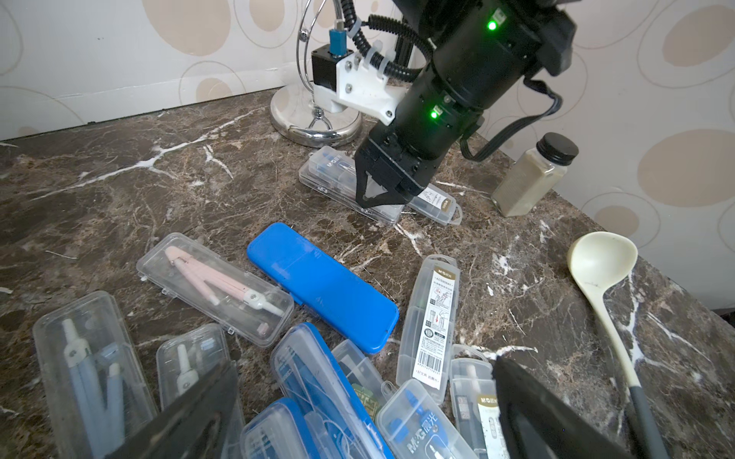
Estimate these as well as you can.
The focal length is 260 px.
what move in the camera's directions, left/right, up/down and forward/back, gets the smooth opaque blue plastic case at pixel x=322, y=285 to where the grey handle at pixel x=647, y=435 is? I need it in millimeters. right: 290 millimeters / down: 121 millimeters / back: 17 millimeters
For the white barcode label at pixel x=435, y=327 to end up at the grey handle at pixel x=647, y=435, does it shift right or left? right
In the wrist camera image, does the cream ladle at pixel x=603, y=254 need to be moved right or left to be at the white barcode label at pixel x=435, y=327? left
